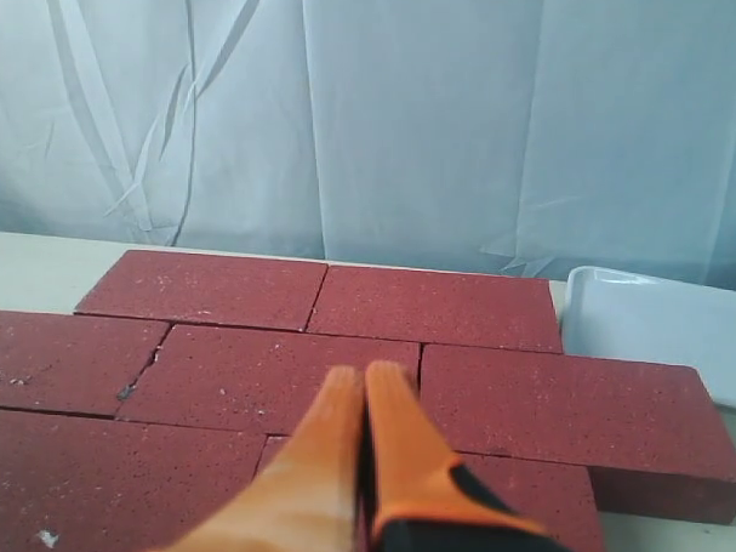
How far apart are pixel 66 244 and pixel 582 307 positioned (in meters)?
0.659

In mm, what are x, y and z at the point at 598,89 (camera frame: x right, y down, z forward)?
(237, -192, 611)

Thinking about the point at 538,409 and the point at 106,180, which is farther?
the point at 106,180

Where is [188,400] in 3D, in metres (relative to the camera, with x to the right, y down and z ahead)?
(-0.148, 0.102, 0.500)

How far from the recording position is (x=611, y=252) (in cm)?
71.2

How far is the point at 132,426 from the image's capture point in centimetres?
47.9

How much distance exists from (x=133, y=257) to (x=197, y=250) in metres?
0.157

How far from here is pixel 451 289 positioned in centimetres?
61.8

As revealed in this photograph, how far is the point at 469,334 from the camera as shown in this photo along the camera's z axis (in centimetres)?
56.0

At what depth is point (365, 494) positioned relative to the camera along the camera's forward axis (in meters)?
0.105

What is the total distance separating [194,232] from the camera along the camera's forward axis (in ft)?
2.700

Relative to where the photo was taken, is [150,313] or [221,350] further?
[150,313]

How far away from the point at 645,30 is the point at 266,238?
19.77 inches

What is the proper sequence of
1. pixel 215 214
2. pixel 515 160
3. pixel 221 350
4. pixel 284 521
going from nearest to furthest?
1. pixel 284 521
2. pixel 221 350
3. pixel 515 160
4. pixel 215 214

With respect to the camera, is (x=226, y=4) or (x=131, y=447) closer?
(x=131, y=447)

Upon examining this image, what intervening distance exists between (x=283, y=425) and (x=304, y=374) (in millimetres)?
57

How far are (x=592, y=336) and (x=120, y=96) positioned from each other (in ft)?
2.026

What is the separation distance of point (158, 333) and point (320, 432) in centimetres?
52.0

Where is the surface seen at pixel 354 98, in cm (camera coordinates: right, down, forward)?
(-1.5, -20.1, 67.0)

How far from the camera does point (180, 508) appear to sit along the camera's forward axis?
419 mm

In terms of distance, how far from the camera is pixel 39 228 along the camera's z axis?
875 millimetres

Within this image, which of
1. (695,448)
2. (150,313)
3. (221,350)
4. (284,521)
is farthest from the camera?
(150,313)

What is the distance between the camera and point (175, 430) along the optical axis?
0.475m
